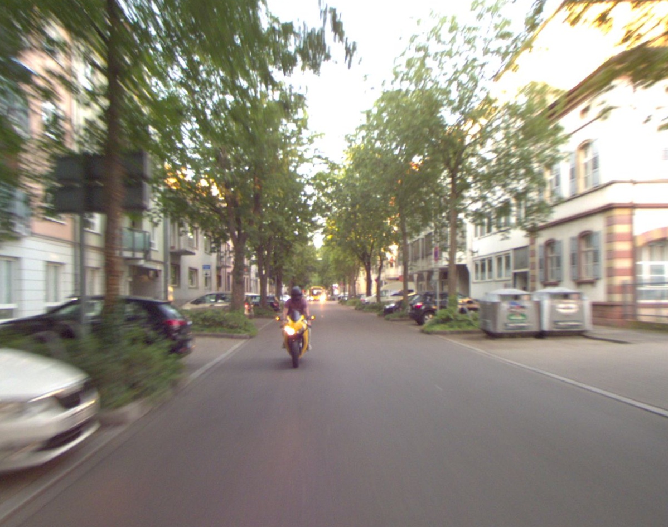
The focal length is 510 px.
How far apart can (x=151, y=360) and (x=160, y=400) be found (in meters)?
0.77

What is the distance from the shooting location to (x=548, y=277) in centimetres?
2450

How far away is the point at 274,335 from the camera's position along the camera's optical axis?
63.7ft

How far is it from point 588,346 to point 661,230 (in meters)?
7.00

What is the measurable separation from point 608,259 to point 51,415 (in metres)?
19.8

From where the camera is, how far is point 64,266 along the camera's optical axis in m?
17.8

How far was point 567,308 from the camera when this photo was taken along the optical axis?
638 inches

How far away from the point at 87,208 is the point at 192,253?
980 inches

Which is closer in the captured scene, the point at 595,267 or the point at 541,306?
the point at 541,306

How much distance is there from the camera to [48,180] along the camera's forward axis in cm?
1012

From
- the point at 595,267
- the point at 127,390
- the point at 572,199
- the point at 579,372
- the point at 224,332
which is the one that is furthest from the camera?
the point at 572,199

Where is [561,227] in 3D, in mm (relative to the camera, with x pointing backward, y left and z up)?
(-23178, -9929, 1514)

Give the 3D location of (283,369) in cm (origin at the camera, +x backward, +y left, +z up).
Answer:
(-1096, 114, -234)

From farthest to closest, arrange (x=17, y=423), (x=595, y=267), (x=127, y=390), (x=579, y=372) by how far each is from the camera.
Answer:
(x=595, y=267) > (x=579, y=372) > (x=127, y=390) > (x=17, y=423)

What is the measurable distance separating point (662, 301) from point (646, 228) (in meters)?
2.91

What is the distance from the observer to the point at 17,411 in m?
3.89

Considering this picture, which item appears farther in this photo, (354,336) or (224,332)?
(354,336)

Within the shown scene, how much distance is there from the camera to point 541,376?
33.5 ft

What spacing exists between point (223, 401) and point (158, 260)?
22733 millimetres

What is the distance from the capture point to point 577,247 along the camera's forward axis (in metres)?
21.6

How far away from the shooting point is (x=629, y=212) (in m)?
19.0

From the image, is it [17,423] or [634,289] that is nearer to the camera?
[17,423]

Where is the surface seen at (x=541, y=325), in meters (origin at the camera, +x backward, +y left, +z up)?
(-16.28, -6.45, -2.01)
